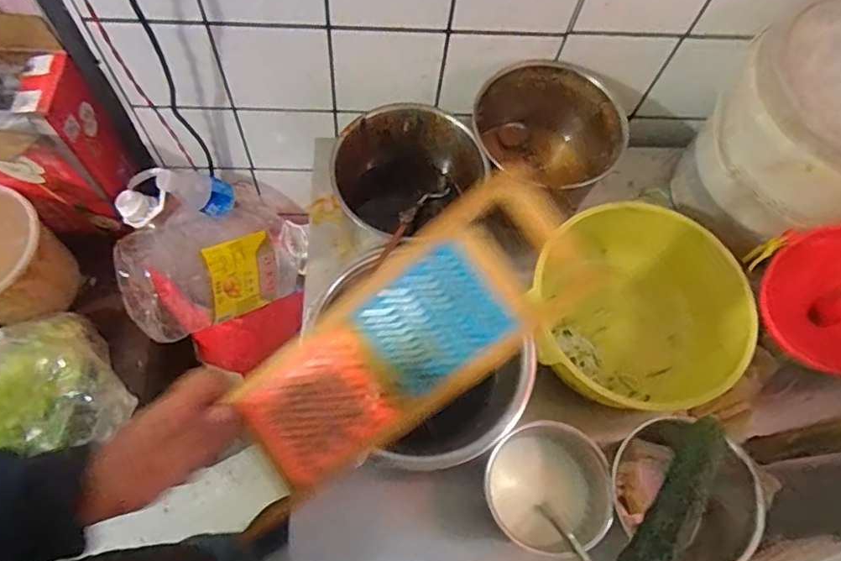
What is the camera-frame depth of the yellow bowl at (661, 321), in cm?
70.9
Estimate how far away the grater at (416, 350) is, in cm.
39.5
